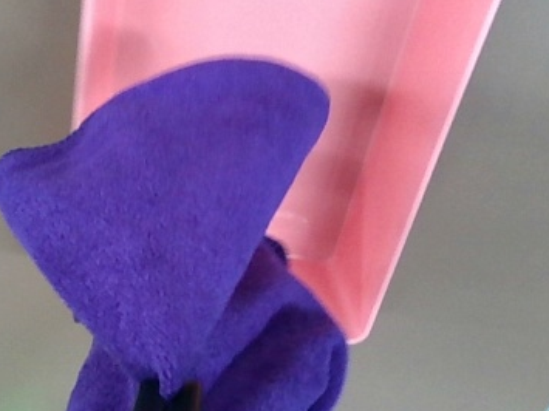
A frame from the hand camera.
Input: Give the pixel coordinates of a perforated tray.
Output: No perforated tray in this image
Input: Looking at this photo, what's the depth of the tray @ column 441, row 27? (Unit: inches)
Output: 17
